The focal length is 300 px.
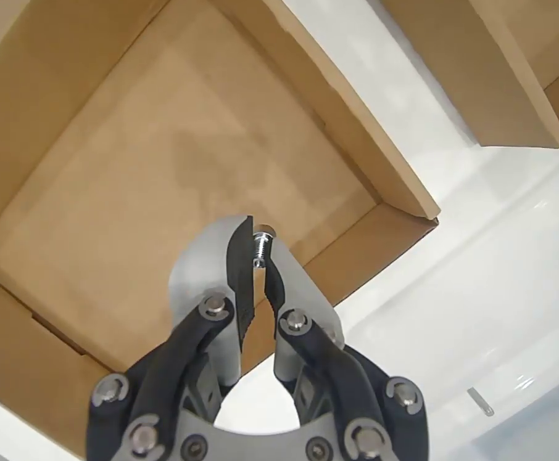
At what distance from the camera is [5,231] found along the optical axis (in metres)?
0.219

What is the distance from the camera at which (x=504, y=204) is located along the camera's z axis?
0.246m

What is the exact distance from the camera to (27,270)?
0.229m

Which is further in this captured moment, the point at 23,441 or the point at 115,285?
the point at 23,441

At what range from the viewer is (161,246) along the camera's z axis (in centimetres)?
23.3

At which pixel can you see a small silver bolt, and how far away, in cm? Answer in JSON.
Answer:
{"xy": [261, 247], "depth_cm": 12.3}

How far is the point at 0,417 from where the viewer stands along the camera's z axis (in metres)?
0.272

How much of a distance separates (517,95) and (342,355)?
0.175 m

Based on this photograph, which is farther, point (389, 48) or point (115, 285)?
point (115, 285)

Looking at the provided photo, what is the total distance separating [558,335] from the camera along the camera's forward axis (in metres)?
0.287

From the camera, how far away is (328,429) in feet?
0.203

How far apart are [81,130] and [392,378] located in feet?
0.805

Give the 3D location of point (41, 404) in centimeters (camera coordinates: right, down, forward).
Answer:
(-18.7, 13.7, 20.2)

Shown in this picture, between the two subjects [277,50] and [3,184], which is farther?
[3,184]

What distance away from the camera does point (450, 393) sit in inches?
11.64

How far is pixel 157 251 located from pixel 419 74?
23.6 cm

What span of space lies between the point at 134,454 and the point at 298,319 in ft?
0.169

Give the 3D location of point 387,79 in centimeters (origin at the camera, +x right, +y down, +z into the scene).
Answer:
(7.6, -10.6, 21.5)
